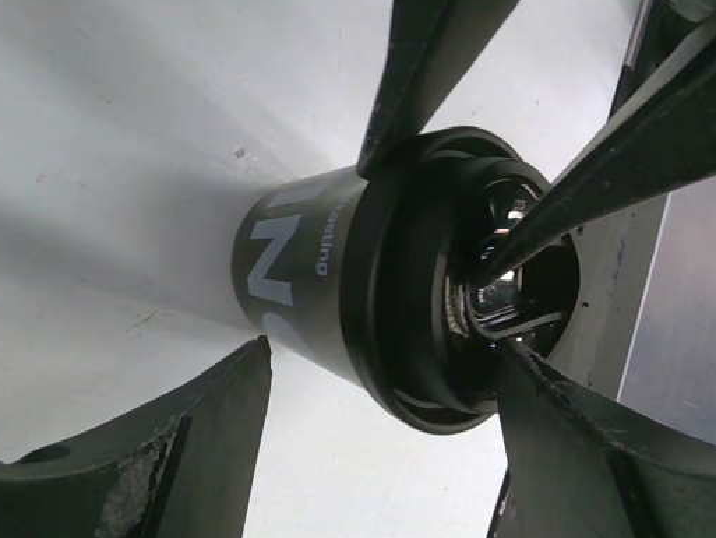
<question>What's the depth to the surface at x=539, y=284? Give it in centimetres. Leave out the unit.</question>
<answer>17</answer>
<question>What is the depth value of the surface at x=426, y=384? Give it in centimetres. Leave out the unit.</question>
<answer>14</answer>
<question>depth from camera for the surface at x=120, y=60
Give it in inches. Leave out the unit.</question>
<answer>7</answer>
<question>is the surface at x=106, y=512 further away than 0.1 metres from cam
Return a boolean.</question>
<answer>False</answer>
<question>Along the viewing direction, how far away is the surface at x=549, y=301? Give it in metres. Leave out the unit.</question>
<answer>0.17</answer>
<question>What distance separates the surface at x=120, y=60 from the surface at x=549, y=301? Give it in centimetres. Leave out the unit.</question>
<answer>16</answer>
